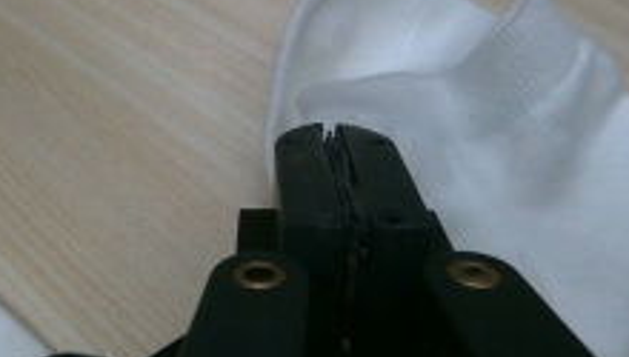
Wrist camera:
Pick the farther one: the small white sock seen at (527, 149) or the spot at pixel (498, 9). The spot at pixel (498, 9).
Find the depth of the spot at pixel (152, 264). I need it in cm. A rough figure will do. 14 centimeters.
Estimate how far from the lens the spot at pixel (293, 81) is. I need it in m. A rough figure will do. 0.13 meters.
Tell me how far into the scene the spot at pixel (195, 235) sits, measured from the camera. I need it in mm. 140 millimeters.
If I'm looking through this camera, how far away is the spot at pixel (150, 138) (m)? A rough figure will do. 0.15 meters.
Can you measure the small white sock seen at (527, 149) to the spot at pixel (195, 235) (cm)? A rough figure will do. 7 centimeters.
